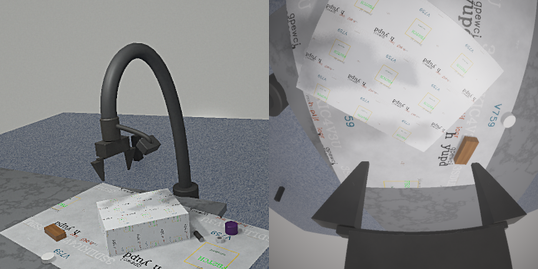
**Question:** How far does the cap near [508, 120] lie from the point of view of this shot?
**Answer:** roughly 30 centimeters

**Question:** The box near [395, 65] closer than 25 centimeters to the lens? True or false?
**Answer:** true

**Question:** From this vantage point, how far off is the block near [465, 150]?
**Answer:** roughly 35 centimeters

